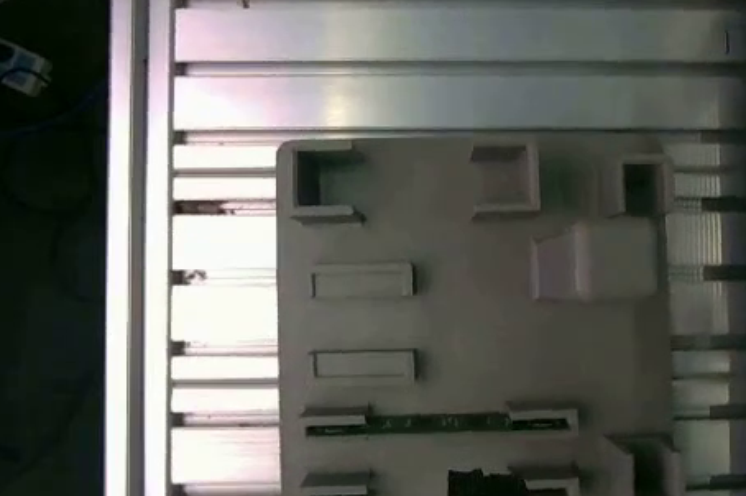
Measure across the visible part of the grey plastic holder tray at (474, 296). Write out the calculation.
True size ≈ 21.5 cm
Edges: (280, 327), (668, 319)
Apparent size = √((668 - 280)² + (327 - 319)²) = 388 px
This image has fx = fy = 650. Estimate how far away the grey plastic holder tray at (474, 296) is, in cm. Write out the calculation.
Distance from the camera = focal length · true size / apparent size = 650 · 21.5 / 388 = 36.0 cm
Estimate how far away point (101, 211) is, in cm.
116.8
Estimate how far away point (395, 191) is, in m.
0.36
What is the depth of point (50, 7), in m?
1.19
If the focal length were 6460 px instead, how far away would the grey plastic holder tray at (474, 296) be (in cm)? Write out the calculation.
Distance from the camera = focal length · true size / apparent size = 6460 · 21.5 / 388 = 358.0 cm
